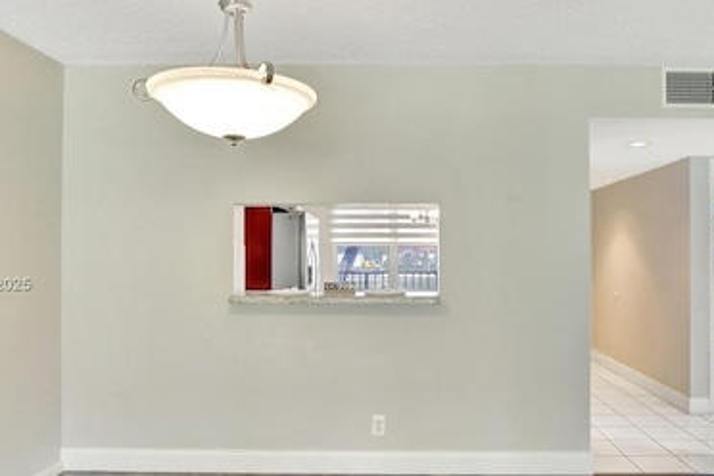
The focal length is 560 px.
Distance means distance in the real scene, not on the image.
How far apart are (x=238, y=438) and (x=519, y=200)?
7.42 ft

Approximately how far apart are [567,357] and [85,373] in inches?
117

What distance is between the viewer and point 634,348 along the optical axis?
5.81 meters

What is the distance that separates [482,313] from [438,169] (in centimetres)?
92

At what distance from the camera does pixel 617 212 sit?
6.27 metres

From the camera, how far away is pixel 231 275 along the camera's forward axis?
3.52 m

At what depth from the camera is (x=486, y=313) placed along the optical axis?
3377 millimetres

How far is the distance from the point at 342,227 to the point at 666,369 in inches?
143

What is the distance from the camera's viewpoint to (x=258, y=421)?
345cm

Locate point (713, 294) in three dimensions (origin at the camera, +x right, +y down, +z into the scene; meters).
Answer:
(3.08, 0.49, 4.63)

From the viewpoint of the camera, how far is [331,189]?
3.50 meters

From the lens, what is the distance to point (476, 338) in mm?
3374

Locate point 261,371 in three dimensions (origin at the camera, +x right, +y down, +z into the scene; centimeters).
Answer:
(-58, 83, 347)

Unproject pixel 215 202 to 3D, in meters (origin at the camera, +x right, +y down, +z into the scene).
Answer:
(-0.85, -0.20, 3.56)

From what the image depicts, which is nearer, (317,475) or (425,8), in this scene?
(425,8)

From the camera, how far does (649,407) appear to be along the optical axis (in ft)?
15.9

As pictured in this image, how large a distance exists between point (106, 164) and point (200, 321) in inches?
44.0

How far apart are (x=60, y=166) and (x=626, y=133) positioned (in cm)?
367

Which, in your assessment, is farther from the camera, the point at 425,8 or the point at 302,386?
the point at 302,386

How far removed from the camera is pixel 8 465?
3084 mm
